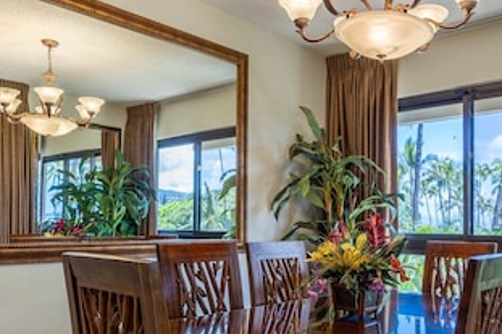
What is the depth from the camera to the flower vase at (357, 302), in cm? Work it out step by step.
Edges: (331, 298), (383, 301)
Physical span parallel to the image plane ≈ 21.5 cm
Apparent span = √((383 - 331)² + (301 - 298)²) = 52 px
Focal length ≈ 510 px
Depth = focal length × physical span / apparent span = 510 × 21.5 / 52 = 210.9 cm
